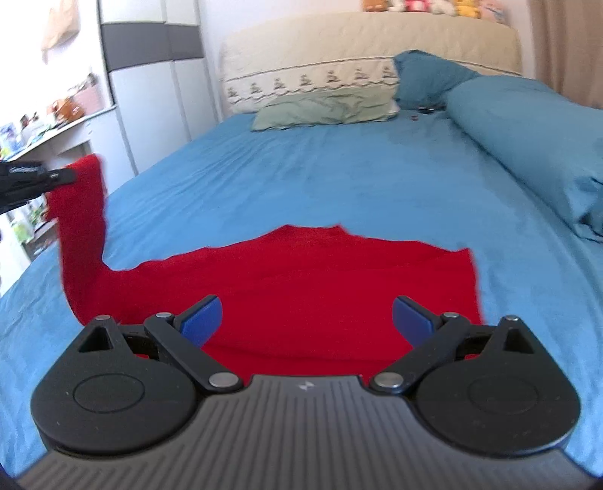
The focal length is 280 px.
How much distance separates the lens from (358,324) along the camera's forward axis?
286 mm

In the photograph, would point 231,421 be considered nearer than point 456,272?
Yes

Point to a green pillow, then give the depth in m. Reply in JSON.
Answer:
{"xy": [324, 107], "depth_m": 1.122}

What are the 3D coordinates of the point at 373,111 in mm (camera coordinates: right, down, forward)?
(279, -530, 1057)

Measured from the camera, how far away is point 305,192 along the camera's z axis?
598 millimetres

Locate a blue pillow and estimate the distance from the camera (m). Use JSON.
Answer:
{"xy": [426, 75], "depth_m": 1.119}

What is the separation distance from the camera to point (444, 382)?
0.053 m

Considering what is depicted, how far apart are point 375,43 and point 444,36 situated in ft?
1.291

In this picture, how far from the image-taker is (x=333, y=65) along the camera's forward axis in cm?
133.4

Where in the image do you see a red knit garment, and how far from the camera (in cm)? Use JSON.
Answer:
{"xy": [302, 287], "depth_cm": 34.9}

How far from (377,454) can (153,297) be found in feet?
1.317

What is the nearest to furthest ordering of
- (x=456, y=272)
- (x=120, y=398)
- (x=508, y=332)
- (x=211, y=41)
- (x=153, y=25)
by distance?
(x=120, y=398), (x=508, y=332), (x=456, y=272), (x=153, y=25), (x=211, y=41)

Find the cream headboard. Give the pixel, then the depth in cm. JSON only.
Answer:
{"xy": [339, 49], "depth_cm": 128.5}

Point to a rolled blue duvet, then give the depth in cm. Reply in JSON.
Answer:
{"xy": [528, 140], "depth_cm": 42.7}

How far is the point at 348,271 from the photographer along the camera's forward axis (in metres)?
0.364

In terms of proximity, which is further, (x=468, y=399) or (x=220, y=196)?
(x=220, y=196)

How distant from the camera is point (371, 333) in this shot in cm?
27.4

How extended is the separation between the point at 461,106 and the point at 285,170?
0.670m

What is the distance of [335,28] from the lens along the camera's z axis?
123.3 cm

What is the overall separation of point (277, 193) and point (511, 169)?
559 mm

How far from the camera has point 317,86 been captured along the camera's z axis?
55.71 inches

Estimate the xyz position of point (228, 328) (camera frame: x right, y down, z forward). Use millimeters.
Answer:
(-88, 104, 301)

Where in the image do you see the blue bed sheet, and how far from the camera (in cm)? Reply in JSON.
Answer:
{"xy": [339, 177], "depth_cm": 64.0}
